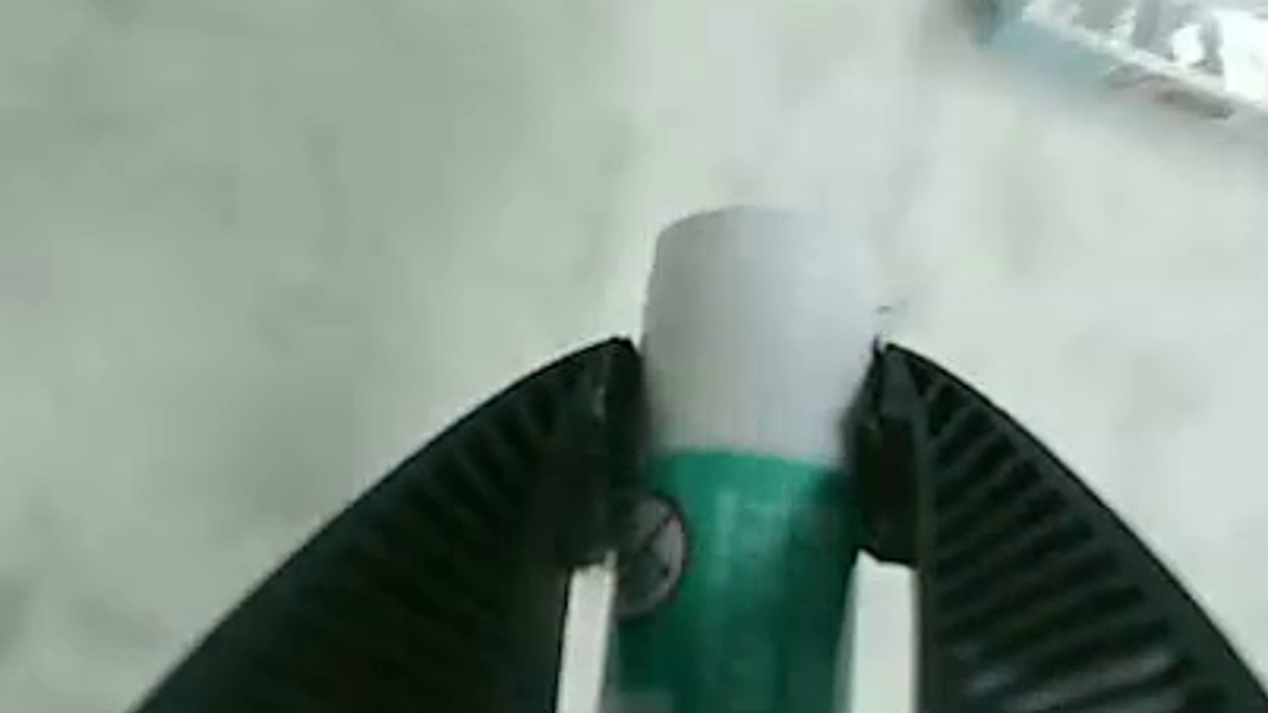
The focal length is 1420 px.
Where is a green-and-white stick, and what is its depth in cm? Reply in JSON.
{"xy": [749, 313], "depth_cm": 12.5}
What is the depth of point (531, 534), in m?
0.10
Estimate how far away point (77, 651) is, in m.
0.18
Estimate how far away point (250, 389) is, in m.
0.19
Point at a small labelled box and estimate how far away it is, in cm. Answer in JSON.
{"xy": [1197, 58], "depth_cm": 20.6}
